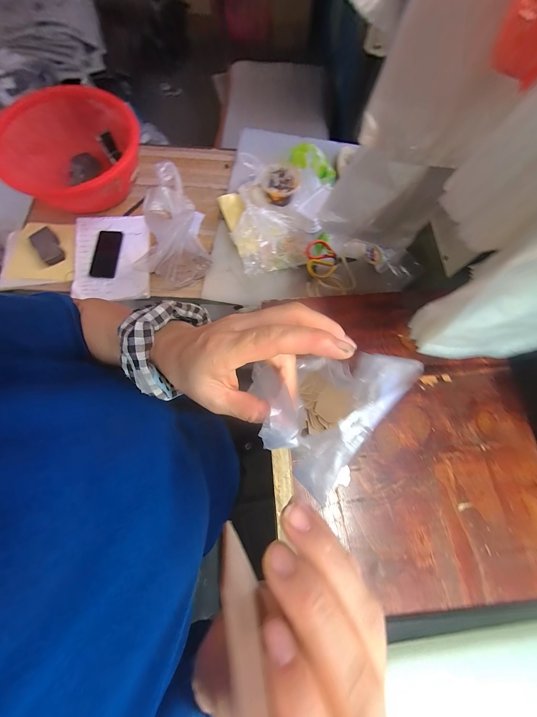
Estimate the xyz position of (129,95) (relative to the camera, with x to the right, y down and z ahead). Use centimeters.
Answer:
(-104.9, -198.2, 178.9)

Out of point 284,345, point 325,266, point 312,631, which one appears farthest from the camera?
point 325,266

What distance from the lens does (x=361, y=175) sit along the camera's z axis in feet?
1.297

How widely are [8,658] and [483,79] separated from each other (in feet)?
1.911

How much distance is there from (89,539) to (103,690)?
78 mm

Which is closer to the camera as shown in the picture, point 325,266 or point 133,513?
point 133,513

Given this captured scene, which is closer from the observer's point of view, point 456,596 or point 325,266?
point 456,596

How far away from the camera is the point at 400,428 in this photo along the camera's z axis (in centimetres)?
43.0

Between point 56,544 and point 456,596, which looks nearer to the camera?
point 56,544

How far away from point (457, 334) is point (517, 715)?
1264 mm

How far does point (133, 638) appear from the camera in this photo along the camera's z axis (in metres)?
0.156

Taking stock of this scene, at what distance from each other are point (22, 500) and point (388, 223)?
2.077 ft

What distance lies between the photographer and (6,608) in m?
0.124

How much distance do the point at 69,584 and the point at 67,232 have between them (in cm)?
95.5

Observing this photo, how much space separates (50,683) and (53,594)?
0.124ft

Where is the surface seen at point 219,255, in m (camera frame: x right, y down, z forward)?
(-0.158, -0.334, 0.767)

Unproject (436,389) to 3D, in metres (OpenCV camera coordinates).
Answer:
(0.320, 0.060, 0.451)

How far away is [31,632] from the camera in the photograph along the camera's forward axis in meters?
0.128

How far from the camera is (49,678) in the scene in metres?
0.126

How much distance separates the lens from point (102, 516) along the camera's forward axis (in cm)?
17.7

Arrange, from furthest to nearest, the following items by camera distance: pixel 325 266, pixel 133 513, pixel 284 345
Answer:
pixel 325 266, pixel 133 513, pixel 284 345

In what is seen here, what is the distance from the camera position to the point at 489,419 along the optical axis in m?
0.436

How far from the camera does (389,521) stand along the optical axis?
1.297 ft
